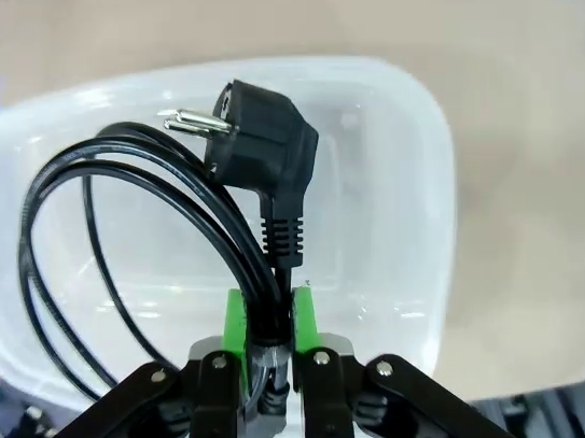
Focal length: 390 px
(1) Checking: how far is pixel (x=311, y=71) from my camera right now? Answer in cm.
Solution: 14cm
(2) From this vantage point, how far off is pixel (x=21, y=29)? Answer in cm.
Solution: 25cm
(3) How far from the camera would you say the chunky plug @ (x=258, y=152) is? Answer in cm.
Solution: 12cm
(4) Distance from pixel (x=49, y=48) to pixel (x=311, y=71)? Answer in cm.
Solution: 24cm
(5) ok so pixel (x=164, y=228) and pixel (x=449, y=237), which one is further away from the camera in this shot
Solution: pixel (x=164, y=228)
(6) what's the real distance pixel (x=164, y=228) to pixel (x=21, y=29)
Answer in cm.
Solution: 22cm
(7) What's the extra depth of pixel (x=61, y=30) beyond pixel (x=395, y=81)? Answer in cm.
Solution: 10cm
